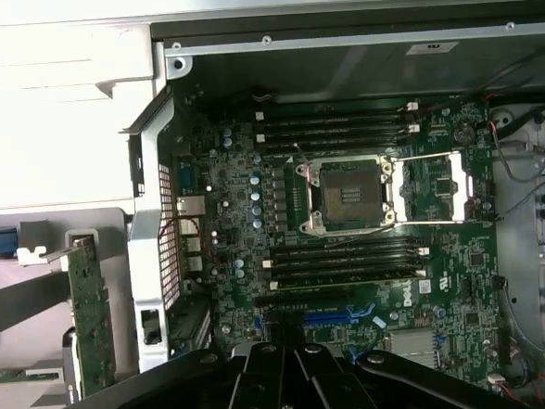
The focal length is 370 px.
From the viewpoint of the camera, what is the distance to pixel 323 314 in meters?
0.35

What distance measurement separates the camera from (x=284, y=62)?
0.24 m

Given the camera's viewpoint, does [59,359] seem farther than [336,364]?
Yes

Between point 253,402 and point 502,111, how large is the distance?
1.337ft

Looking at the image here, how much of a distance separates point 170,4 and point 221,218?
0.20 m

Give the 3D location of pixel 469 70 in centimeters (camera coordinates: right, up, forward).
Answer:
(15.8, 10.8, 29.7)

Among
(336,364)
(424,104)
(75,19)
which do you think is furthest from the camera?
(424,104)

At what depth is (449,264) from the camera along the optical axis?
36.1 centimetres

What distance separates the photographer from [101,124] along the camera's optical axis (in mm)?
363

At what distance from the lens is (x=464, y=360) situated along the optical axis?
36.1cm

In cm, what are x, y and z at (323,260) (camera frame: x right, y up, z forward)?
(4.9, -5.4, 35.1)

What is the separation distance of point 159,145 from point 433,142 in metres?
0.27

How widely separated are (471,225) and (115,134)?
366 millimetres

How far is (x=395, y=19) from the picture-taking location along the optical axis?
0.672 ft

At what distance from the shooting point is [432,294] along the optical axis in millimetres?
360

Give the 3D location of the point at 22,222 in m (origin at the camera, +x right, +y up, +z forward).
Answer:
(-0.225, -0.016, 0.319)

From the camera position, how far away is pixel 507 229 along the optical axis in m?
0.38

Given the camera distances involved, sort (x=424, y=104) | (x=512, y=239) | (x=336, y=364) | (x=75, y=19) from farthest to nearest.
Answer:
1. (x=512, y=239)
2. (x=424, y=104)
3. (x=75, y=19)
4. (x=336, y=364)

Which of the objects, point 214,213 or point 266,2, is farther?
point 214,213

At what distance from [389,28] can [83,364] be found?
1.069 ft

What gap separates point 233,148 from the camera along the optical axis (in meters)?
0.35

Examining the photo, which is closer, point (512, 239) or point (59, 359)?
point (59, 359)

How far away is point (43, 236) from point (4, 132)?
11.6 centimetres
